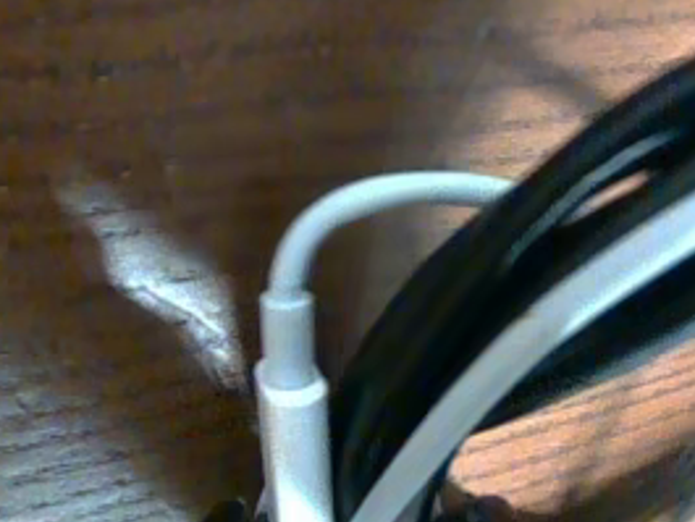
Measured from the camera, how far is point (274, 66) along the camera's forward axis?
0.071 m

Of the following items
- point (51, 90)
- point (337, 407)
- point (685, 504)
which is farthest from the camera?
point (685, 504)

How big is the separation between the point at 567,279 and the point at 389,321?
0.018 metres

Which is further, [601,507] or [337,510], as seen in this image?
[601,507]

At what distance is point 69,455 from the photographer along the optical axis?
0.273ft

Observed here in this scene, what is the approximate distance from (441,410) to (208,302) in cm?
2.4

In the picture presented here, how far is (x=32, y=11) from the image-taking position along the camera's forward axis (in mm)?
61

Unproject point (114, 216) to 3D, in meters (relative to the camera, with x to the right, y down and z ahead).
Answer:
(-0.020, -0.004, 0.072)

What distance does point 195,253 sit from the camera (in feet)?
0.255

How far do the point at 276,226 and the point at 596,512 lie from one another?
7.9 cm

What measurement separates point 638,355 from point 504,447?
3.6cm

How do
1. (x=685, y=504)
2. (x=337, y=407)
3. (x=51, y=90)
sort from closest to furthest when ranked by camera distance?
(x=51, y=90)
(x=337, y=407)
(x=685, y=504)

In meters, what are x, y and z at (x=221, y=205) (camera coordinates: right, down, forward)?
(-0.011, -0.005, 0.076)

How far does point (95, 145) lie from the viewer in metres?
0.068

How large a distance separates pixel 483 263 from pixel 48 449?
0.045 metres

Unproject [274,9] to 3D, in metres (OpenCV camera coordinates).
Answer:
(-0.006, -0.020, 0.069)

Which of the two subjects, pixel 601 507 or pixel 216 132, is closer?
pixel 216 132

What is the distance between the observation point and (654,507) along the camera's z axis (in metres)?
0.137

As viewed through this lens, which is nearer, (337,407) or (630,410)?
(337,407)

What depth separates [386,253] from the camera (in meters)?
0.086

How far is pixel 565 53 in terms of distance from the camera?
8.3cm

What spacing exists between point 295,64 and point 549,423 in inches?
2.54

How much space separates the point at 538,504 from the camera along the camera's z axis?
0.123 m
